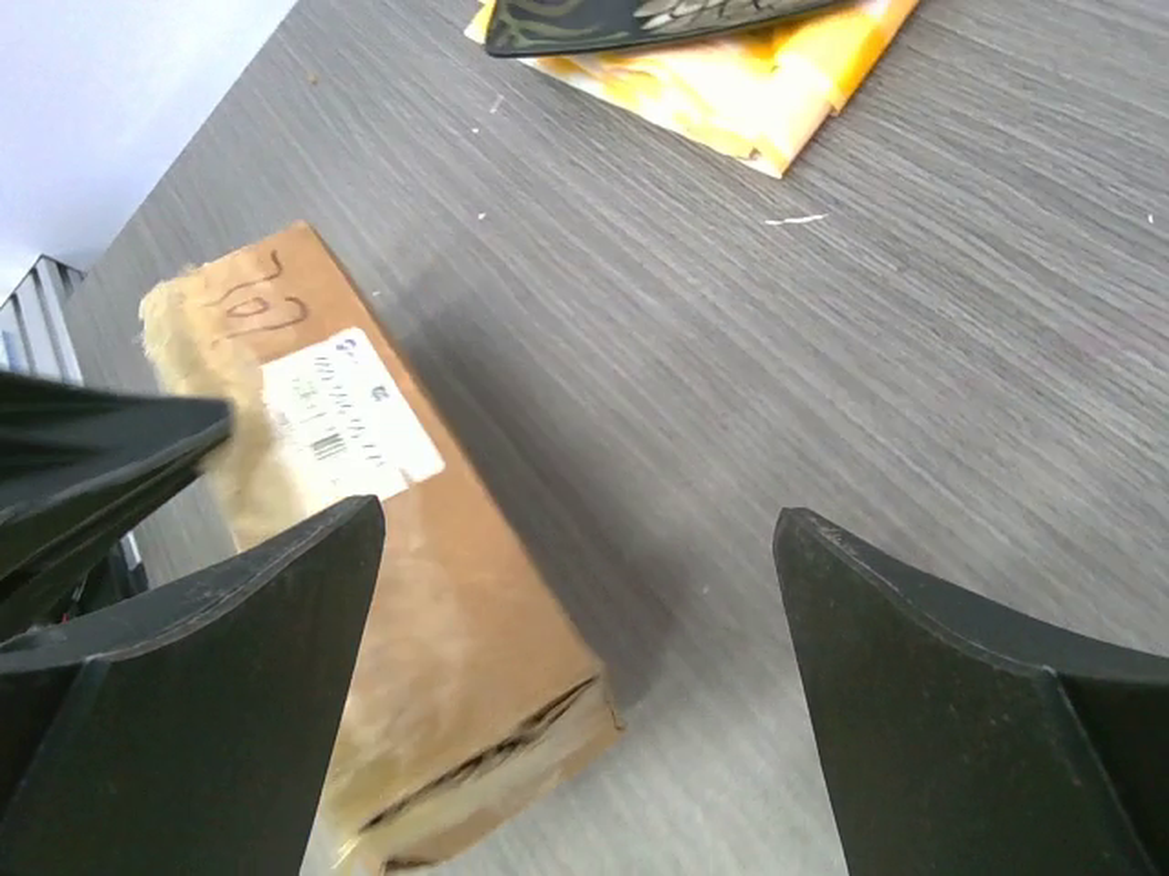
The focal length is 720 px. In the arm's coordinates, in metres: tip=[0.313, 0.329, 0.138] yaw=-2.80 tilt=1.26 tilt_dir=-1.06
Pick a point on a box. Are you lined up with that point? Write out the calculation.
Box: pixel (481, 703)
Spot straight below the gripper: (737, 594)
Error right in the image ~ -0.052 m
Error up in the image ~ -0.036 m
Image right, in the arm's axes = (cos(yaw), sin(yaw)) = (cos(-2.80), sin(-2.80)) = (-0.942, -0.335)
Image up, in the arm's axes = (-sin(yaw), cos(yaw)) = (0.335, -0.942)
Move = error right * image right + error up * image up = -0.052 * (-0.942, -0.335) + (-0.036) * (0.335, -0.942) = (0.037, 0.051) m
Goal = tip + move = (0.313, 0.329) + (0.037, 0.051) = (0.350, 0.380) m
Length of the move = sqrt(0.037**2 + 0.051**2) = 0.063 m
Lined up (within 0.02 m)? 0.063 >= 0.02, so no
